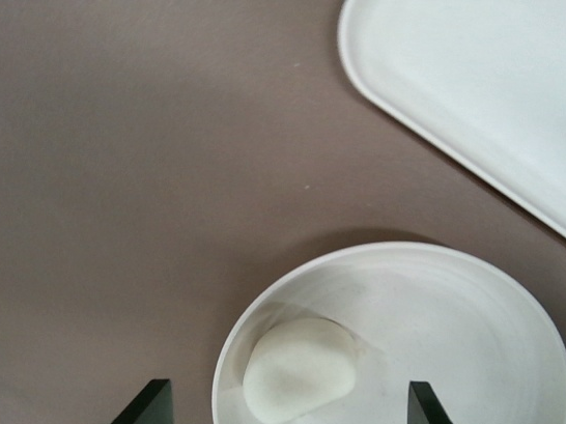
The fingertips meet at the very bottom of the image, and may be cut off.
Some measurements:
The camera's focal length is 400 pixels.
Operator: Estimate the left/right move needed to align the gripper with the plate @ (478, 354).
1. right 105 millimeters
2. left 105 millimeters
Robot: 1
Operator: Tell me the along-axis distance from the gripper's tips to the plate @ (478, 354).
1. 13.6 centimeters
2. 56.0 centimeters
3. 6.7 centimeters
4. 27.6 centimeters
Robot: 3
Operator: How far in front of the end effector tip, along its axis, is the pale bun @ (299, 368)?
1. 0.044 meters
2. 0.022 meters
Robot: 1
